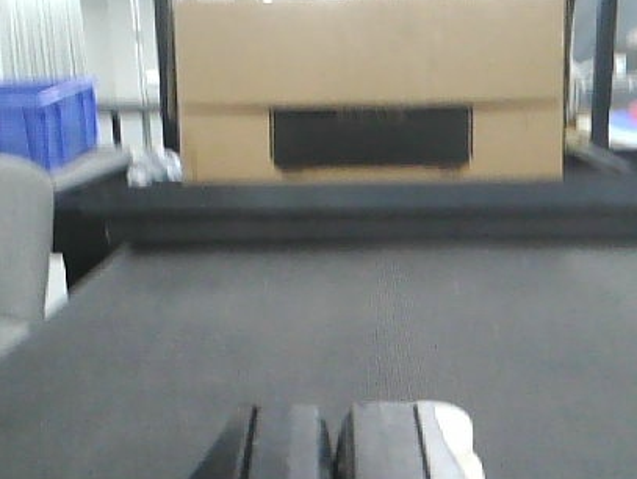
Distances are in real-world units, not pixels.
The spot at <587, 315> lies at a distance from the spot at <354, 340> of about 20.5 cm.
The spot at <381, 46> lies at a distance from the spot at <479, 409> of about 50.4 cm.
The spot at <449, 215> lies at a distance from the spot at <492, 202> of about 5.1 cm.
